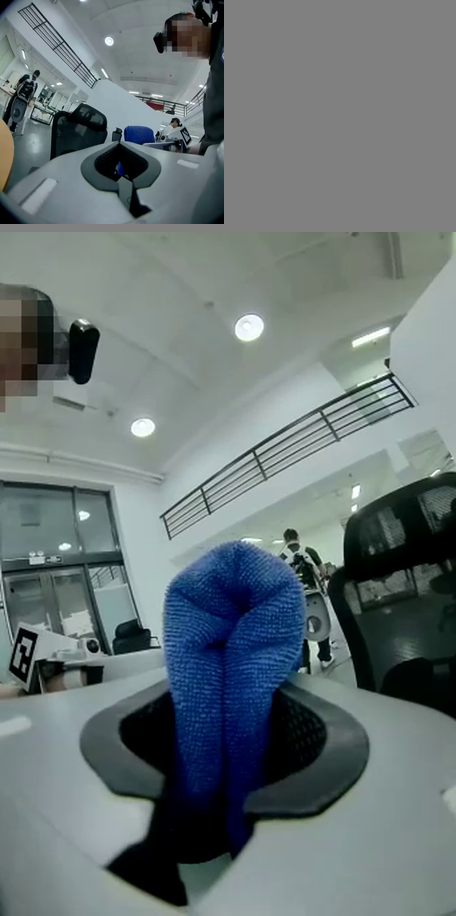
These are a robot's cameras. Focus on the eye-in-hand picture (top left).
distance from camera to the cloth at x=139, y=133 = 0.16 m
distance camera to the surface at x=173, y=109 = 3.10 m
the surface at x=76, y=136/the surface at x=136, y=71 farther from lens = The surface at x=136, y=71
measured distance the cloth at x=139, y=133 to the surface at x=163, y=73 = 6.04 m
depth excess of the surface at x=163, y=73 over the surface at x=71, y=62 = 1.04 m
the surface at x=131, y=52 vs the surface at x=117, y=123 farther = The surface at x=131, y=52
